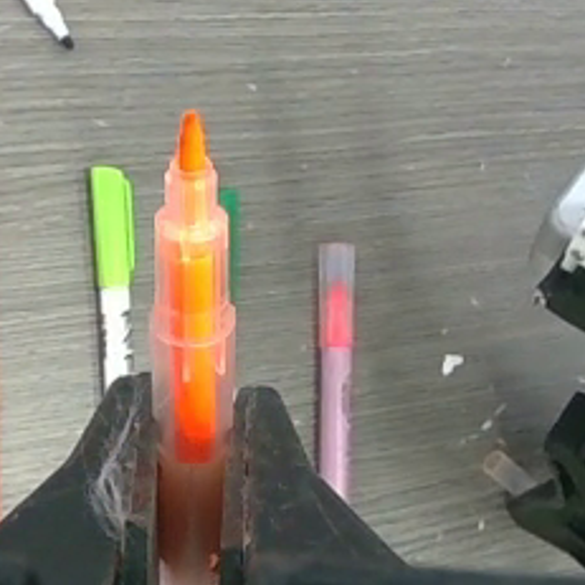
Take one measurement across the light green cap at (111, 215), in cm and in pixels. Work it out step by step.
Physical size ≈ 4.1 cm
Edges: (109, 167), (116, 286)
Size in the image = √((116 - 109)² + (286 - 167)²) = 119 px
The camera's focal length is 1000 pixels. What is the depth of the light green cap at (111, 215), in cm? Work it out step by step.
Depth = focal length × physical size / size in the image = 1000 × 4.1 / 119 = 34.5 cm
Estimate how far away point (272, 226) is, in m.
0.368
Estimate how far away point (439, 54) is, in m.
0.402
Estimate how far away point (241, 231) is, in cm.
36.4
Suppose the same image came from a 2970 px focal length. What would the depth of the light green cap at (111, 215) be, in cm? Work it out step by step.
Depth = focal length × physical size / size in the image = 2970 × 4.1 / 119 = 102.3 cm
